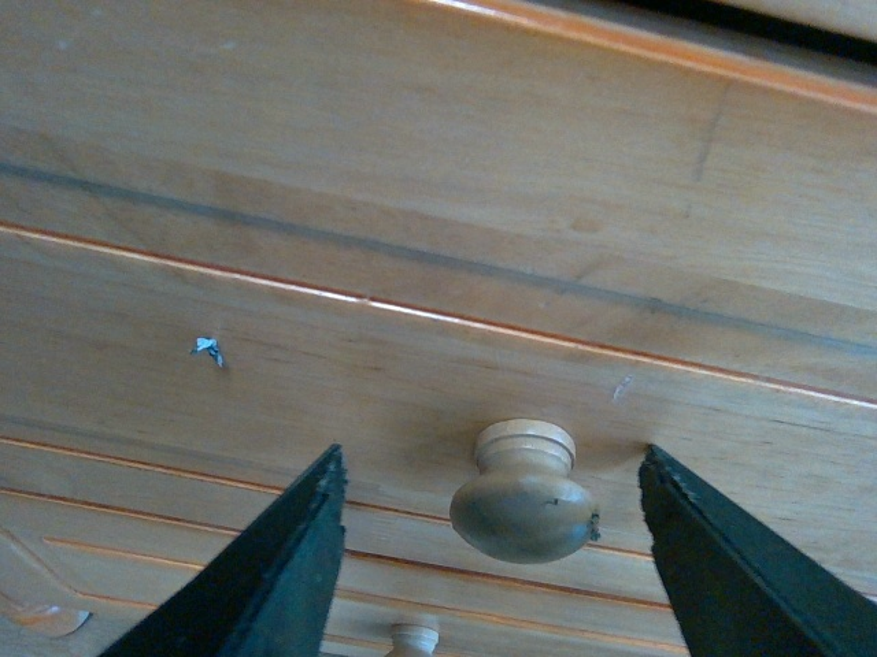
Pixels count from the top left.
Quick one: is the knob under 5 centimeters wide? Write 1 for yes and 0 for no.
1
